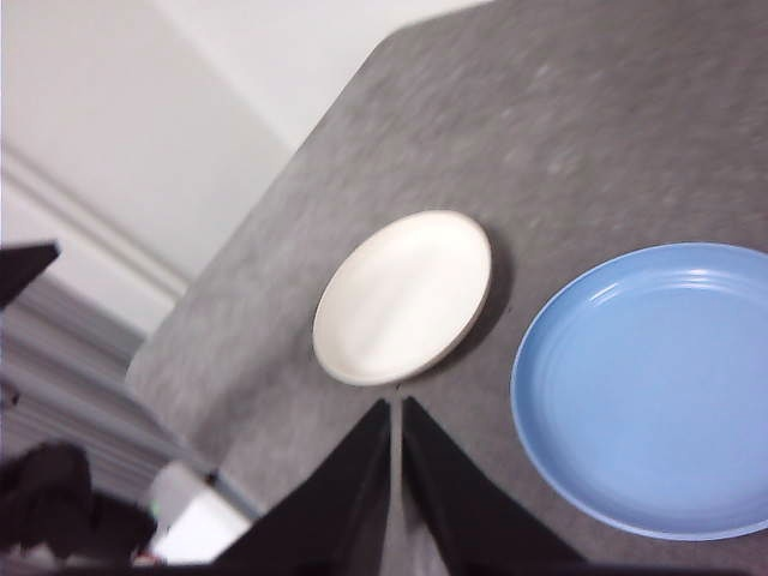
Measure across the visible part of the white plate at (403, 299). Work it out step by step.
True size ≈ 19.8 cm
Edges: (330, 373), (478, 224)
Apparent size = √((478 − 330)² + (373 − 224)²) = 210 px
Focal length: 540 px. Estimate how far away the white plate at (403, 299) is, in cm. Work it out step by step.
Depth = focal length × true size / apparent size = 540 × 19.8 / 210 = 50.9 cm
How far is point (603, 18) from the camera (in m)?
0.64
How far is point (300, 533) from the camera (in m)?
0.07
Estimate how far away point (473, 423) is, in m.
0.42
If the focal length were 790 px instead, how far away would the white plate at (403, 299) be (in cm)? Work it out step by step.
Depth = focal length × true size / apparent size = 790 × 19.8 / 210 = 74.5 cm
